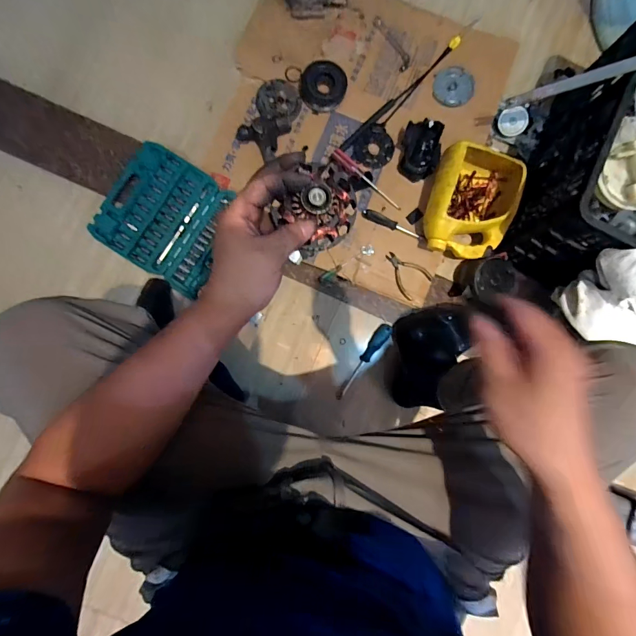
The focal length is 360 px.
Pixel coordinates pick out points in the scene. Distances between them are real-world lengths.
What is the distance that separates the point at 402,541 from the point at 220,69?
1013 mm

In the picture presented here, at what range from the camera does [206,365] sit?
13.38 inches

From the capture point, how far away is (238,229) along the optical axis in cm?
29.9

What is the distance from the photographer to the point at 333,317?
0.831 meters

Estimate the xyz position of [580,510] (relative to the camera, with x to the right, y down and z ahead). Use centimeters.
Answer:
(17.7, 13.1, 24.4)

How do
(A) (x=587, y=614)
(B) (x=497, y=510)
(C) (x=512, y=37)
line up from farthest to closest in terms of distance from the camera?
(C) (x=512, y=37)
(B) (x=497, y=510)
(A) (x=587, y=614)

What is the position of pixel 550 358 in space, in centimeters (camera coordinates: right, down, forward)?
(15.5, 2.7, 24.2)

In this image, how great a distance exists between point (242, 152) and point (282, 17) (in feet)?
1.153

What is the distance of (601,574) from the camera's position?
0.248m

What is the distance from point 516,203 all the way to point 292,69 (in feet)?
2.014

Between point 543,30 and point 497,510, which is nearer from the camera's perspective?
point 497,510

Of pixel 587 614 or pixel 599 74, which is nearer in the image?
pixel 587 614

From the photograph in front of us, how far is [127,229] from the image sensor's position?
80.5 centimetres

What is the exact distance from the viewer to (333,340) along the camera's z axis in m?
0.826

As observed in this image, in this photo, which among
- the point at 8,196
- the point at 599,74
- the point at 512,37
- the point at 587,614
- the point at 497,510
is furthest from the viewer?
the point at 512,37

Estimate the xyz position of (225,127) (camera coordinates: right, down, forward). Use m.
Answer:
(-0.224, -0.464, 0.878)

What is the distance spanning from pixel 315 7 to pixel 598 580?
3.799 ft

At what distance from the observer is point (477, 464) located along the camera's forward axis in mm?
443

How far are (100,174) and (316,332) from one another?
0.629m

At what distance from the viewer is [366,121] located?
0.850m

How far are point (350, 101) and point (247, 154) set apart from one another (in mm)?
280

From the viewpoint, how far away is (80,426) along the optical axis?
29.6 centimetres

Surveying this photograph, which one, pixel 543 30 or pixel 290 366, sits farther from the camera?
pixel 543 30
